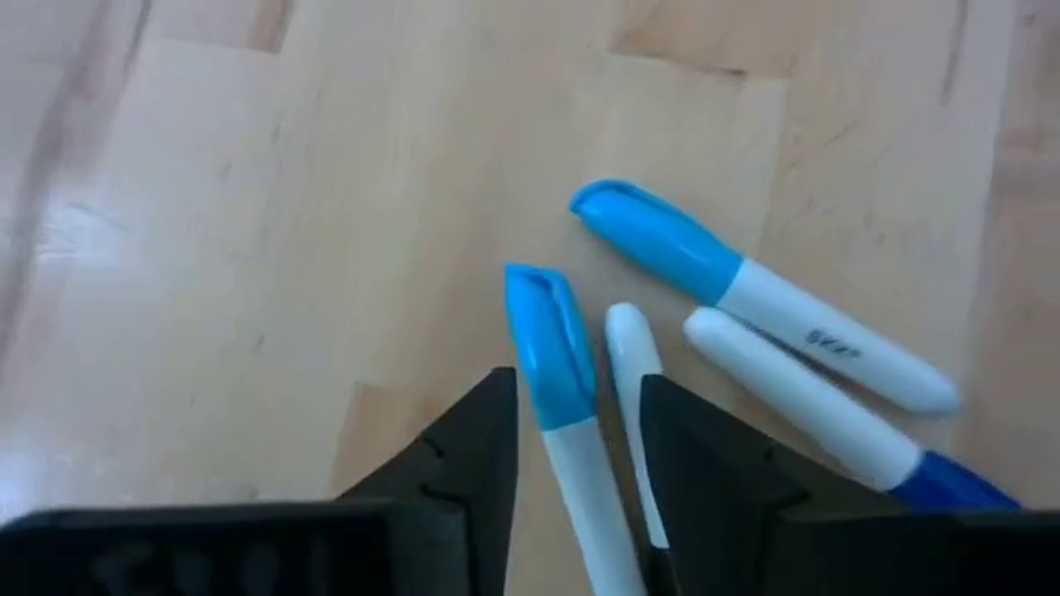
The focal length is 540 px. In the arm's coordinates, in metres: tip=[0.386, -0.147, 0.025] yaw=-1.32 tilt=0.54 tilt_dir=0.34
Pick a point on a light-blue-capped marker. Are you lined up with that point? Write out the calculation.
Light-blue-capped marker: at (555, 398)
Spot straight below the gripper: (583, 396)
Gap right in the image ≈ -0.006 m
Gap up in the image ≈ 0.001 m
Image right, in the arm's axes = (cos(yaw), sin(yaw)) = (cos(-1.32), sin(-1.32)) = (0.248, -0.969)
Image up, in the arm's axes = (-sin(yaw), cos(yaw)) = (0.969, 0.248)
Move = gap right × image right + gap up × image up = -0.006 × (0.248, -0.969) + 0.001 × (0.969, 0.248) = (-0.001, 0.006) m
Target = tip + move = (0.386, -0.147) + (-0.001, 0.006) = (0.385, -0.141) m
Distance to move = √((-0.001)² + 0.006²) = 0.006 m
Lined up (within 0.02 m)? 0.006 < 0.02, so yes
